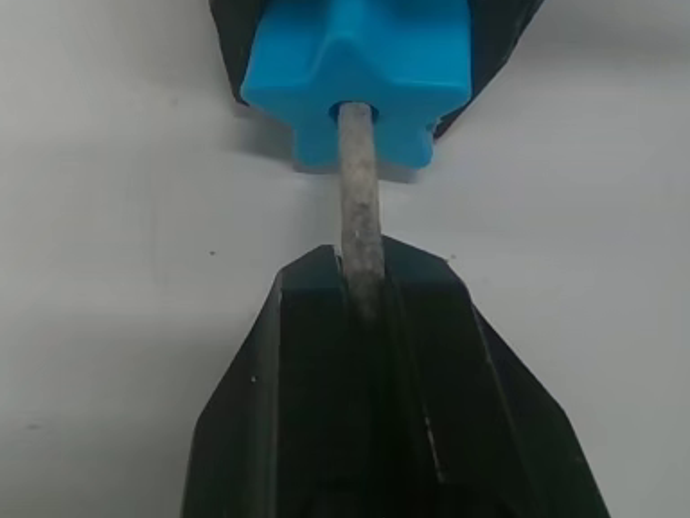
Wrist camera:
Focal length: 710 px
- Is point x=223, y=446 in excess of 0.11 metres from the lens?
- no
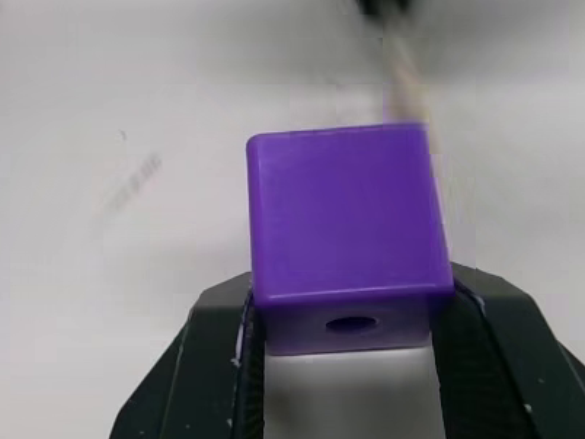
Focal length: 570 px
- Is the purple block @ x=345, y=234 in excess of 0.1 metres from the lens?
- no
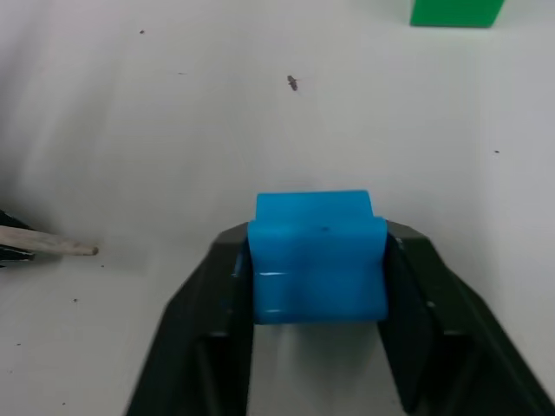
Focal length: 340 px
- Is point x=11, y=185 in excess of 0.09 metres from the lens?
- yes
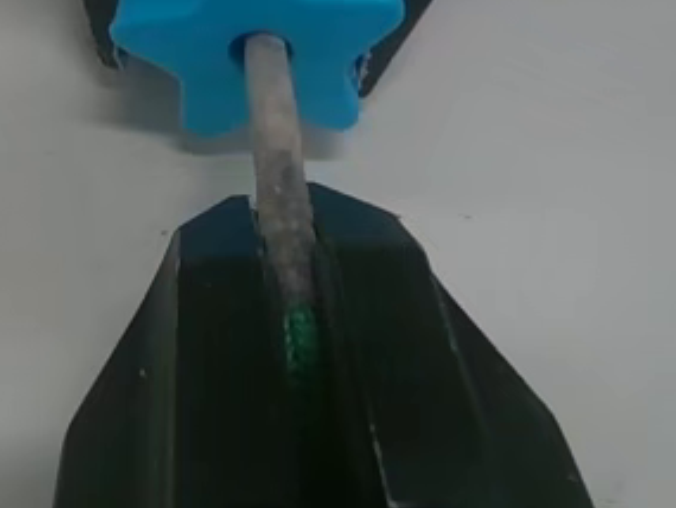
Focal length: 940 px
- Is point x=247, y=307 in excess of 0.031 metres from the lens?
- yes
